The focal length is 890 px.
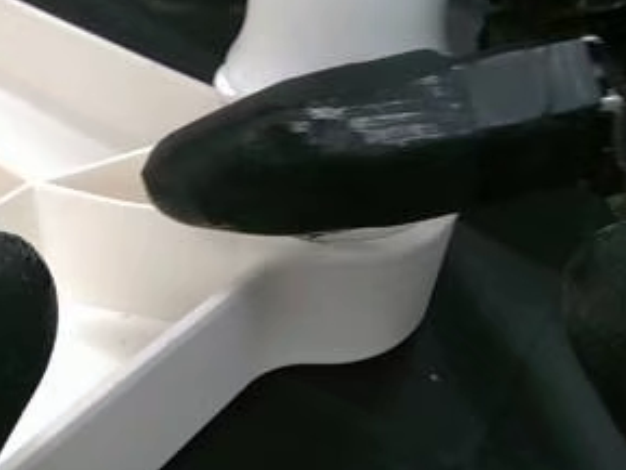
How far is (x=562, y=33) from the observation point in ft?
0.512

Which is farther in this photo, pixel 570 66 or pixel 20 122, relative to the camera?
pixel 20 122

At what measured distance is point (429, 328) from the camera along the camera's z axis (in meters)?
0.215

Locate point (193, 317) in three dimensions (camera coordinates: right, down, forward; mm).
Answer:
(-22, 15, 159)

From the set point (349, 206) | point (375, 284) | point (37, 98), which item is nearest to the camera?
point (349, 206)

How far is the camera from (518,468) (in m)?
0.188

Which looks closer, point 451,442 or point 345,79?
point 345,79

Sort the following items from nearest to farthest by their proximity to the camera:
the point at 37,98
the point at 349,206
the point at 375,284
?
the point at 349,206 < the point at 375,284 < the point at 37,98

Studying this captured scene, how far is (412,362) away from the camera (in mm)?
207

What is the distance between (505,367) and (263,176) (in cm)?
10.9

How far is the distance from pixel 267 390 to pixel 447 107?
0.097 meters

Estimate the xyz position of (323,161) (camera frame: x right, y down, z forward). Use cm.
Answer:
(0.1, -1.0, 11.6)

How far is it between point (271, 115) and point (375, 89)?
0.015m

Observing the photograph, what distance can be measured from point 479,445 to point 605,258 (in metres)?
0.105

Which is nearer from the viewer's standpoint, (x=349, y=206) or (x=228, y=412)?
(x=349, y=206)

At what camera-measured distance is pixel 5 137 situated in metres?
0.233

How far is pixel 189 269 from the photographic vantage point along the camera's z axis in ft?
0.603

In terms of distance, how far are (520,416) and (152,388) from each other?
87mm

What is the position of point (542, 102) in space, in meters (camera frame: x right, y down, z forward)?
(0.031, -0.018, 0.122)

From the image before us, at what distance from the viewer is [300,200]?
12.0 cm

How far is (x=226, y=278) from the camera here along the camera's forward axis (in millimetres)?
178

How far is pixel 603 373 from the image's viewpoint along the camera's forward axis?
3.62 inches

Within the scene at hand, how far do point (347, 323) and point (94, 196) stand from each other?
60mm
